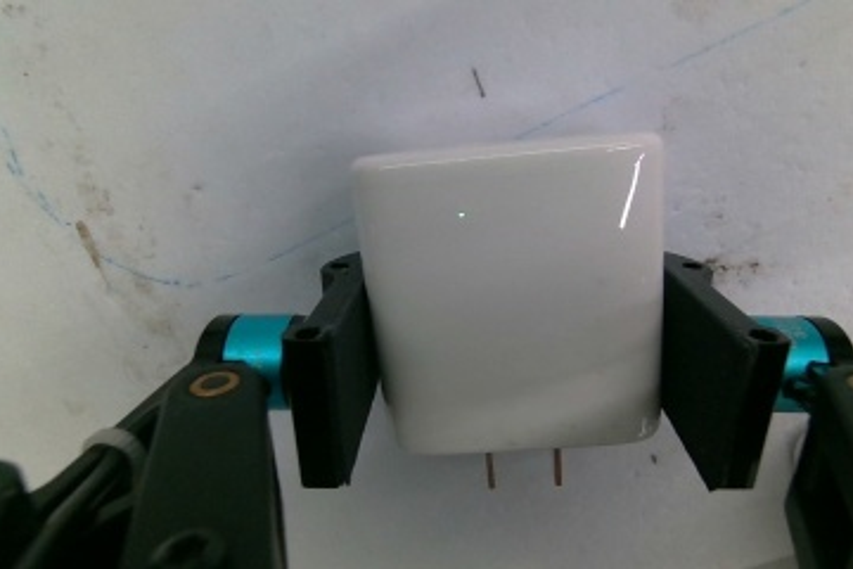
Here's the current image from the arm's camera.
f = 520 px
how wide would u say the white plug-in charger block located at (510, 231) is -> approx. 4.2 centimetres
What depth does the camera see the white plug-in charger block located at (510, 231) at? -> approx. 7.1 centimetres
